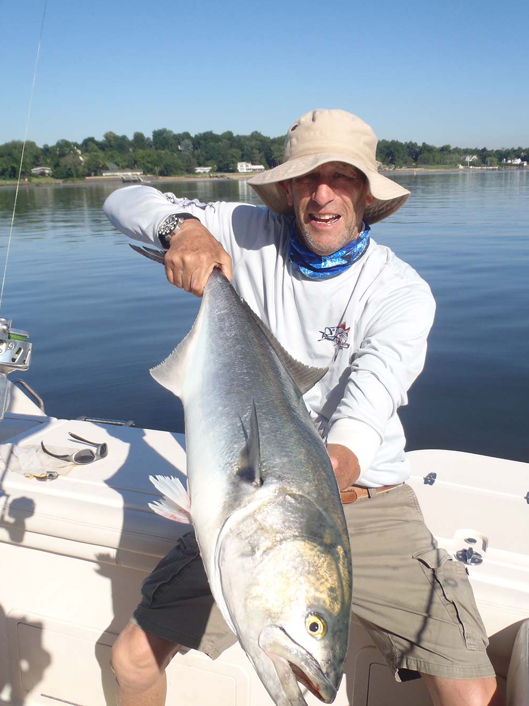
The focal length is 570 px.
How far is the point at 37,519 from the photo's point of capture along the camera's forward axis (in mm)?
2617

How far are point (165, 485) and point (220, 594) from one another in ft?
1.27

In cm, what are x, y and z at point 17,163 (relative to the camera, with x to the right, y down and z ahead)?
(-2193, -1679, 5155)

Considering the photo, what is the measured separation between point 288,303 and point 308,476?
1.46 metres

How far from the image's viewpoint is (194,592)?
223cm

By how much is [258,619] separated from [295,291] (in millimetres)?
1817

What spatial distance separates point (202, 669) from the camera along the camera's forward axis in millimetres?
2605

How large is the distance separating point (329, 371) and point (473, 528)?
96cm

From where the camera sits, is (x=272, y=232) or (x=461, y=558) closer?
(x=461, y=558)

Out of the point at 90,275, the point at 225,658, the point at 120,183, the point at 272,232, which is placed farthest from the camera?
the point at 120,183

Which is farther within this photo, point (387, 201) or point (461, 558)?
point (387, 201)

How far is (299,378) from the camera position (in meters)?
2.00

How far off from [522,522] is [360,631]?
90 cm

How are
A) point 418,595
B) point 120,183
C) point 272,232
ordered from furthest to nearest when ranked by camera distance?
point 120,183 → point 272,232 → point 418,595

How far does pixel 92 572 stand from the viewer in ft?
8.87

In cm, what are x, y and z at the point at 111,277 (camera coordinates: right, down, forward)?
(-391, -192, 1479)

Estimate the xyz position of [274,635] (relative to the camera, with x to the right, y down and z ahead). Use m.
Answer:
(0.02, 0.60, 1.21)

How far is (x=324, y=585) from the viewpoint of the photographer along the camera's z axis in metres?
1.28

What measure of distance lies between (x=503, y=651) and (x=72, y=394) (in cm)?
710

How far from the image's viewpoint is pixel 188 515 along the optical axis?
1558mm

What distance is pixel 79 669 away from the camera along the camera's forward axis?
281cm

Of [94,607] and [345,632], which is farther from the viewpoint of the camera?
[94,607]

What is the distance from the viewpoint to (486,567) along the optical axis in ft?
7.43
